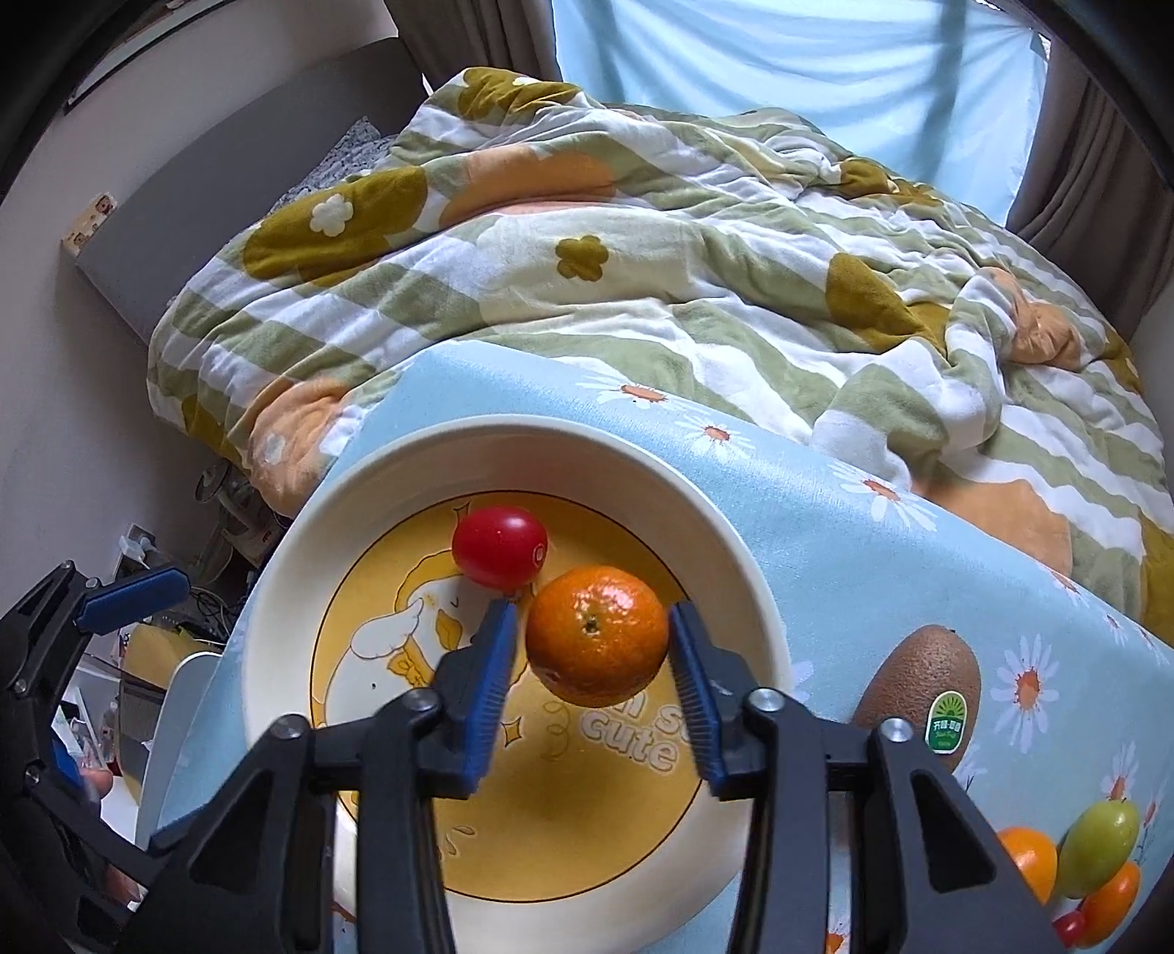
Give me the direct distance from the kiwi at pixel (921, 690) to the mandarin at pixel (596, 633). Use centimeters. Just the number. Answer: 11.0
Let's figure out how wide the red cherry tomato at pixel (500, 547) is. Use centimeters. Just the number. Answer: 3.4
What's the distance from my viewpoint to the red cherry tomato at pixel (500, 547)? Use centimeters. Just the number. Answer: 15.0
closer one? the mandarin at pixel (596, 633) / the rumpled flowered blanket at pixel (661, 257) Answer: mandarin
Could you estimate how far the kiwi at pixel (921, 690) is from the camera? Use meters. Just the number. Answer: 0.105
